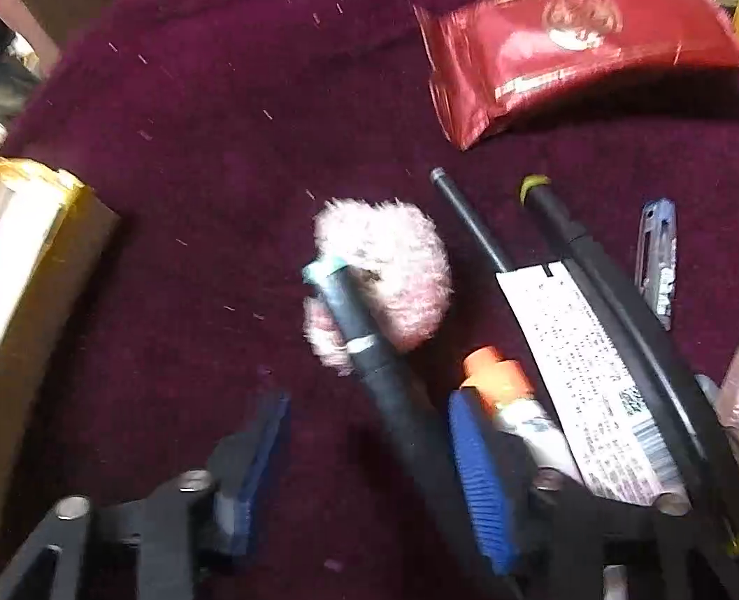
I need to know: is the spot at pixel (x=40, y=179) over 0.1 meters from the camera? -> Yes
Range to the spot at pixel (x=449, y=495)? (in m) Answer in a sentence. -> Along the camera's viewing axis, the spot at pixel (x=449, y=495) is 0.094 meters out.
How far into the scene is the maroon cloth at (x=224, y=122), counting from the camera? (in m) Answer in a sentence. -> The distance between the lens and the maroon cloth at (x=224, y=122) is 0.226 meters.
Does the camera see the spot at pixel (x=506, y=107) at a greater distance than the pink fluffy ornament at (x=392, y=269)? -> Yes
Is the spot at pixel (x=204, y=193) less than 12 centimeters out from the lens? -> No
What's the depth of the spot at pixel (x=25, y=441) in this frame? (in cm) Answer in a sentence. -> Seen from the camera, the spot at pixel (x=25, y=441) lies at a depth of 16.7 centimeters.
